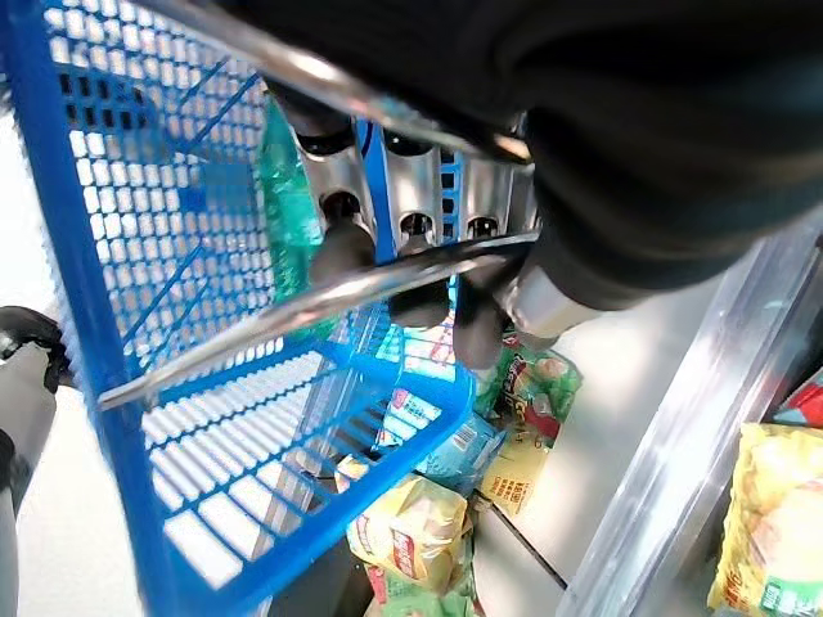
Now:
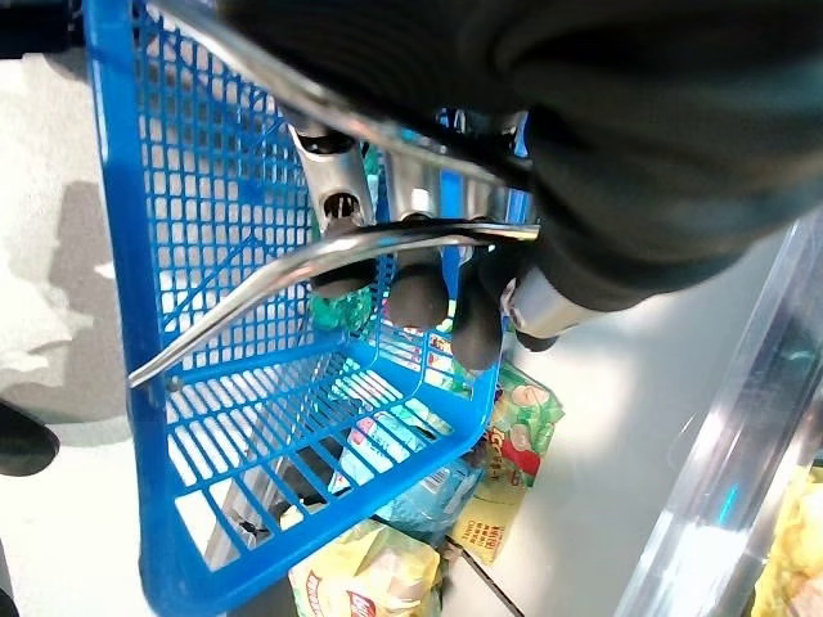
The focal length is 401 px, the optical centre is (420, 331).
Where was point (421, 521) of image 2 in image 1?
[452, 474]
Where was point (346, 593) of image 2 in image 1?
[389, 529]
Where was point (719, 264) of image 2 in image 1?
on the gripper
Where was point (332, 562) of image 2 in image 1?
[378, 505]
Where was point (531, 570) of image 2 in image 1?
[552, 521]
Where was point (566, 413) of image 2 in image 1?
[584, 383]
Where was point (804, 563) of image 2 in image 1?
[758, 503]
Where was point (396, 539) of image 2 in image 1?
[431, 488]
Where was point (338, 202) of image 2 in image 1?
on the gripper
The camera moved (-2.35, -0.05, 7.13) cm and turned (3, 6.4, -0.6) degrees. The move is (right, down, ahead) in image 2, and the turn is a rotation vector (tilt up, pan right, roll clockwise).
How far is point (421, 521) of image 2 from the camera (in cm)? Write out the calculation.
Same point in image 1: (452, 474)
Lens distortion: small
With the camera's turn undone = (452, 474) rotated by (-3, -6.4, 0.6) degrees = (406, 498)
Shift in y = 498 − 521 = -23 px
Pixels from centre = 498 − 331 = 167 px
Depth = (focal length × move down − pixels from centre × move ahead) / shift = (401 × (-0.05) − 167 × 7.13) / (-23) = (-20.05 − 1190.71) / (-23) = -1210.76 / (-23) = 52.6 cm
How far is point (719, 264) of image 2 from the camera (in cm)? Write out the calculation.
Same point in image 1: it moves with the camera, so can't triangulate
Depth by eye ≈ 6.6 cm
